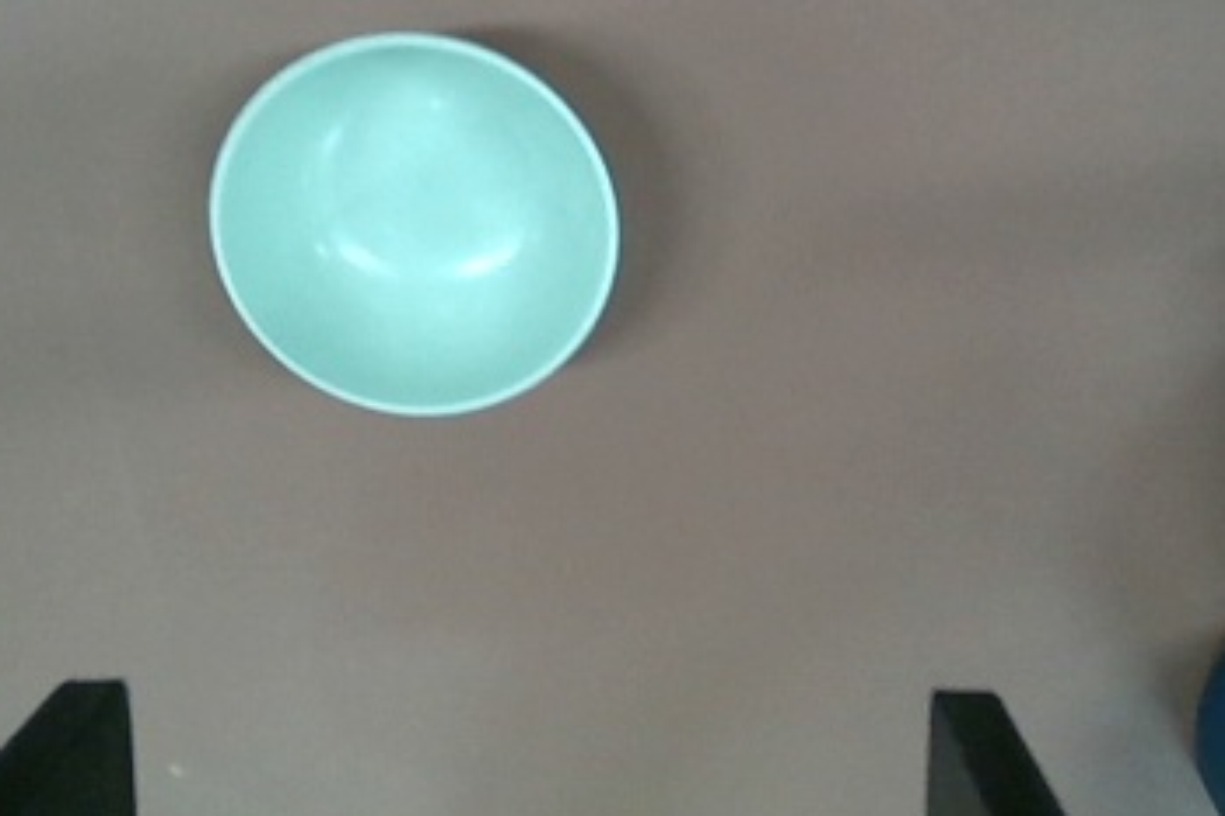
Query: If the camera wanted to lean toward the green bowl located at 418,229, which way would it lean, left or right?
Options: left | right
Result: left
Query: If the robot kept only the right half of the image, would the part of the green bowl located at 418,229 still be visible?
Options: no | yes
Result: no
